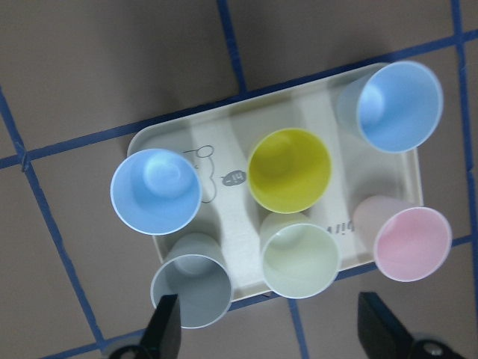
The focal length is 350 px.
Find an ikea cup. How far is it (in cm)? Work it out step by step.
Pixel: (412, 244)
Endpoints: (389, 277), (409, 204)
Apparent size = √((409 − 389)² + (277 − 204)²) = 76 px
Real size ≈ 7.4 cm
Depth = focal length × real size ÷ apparent size = 350 × 7.4 ÷ 76 = 34.1 cm
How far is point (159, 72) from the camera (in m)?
0.349
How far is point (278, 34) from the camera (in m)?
0.349
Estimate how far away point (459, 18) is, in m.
0.362
